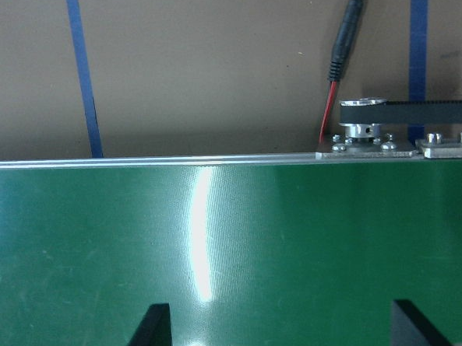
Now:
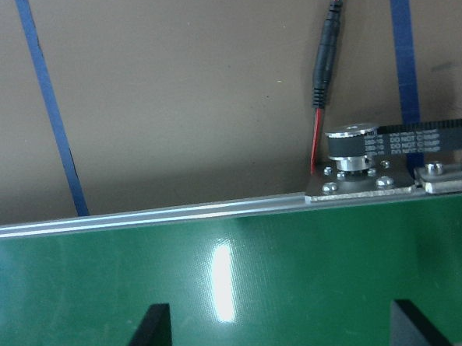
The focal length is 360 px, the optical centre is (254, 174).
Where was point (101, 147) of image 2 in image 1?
[124, 98]
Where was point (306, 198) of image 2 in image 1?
[317, 155]
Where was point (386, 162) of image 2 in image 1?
[390, 135]
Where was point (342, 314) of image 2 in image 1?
[336, 262]
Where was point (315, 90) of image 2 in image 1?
[333, 64]
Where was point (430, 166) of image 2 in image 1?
[431, 135]
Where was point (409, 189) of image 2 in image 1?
[410, 153]
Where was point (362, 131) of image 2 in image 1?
[373, 101]
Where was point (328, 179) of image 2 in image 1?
[337, 143]
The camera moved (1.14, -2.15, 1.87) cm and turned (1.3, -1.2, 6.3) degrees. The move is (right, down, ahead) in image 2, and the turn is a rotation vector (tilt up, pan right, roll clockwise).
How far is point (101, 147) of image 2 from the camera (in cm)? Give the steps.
Match in image 1: (124, 98)
Lens distortion: small
Corrected for the turn = (124, 98) rotated by (-1.3, 1.2, -6.3) degrees = (126, 121)
Disparity in y = 121 - 147 = -26 px
Pixels from centre = 121 - 174 = -53 px
Depth = (focal length * move down - pixels from centre * move ahead) / disparity = (360 * (-2.15) - (-53) * 1.87) / (-26) = (-774 - (-99.11)) / (-26) = -674.89 / (-26) = 26.0 cm
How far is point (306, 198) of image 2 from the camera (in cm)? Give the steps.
Match in image 1: (317, 155)
Lens distortion: small
Corrected for the turn = (317, 155) rotated by (-1.3, 1.2, -6.3) degrees = (323, 156)
Disparity in y = 156 - 198 = -42 px
Pixels from centre = 156 - 174 = -18 px
Depth = (focal length * move down - pixels from centre * move ahead) / disparity = (360 * (-2.15) - (-18) * 1.87) / (-42) = (-774 - (-33.66)) / (-42) = -740.34 / (-42) = 17.6 cm
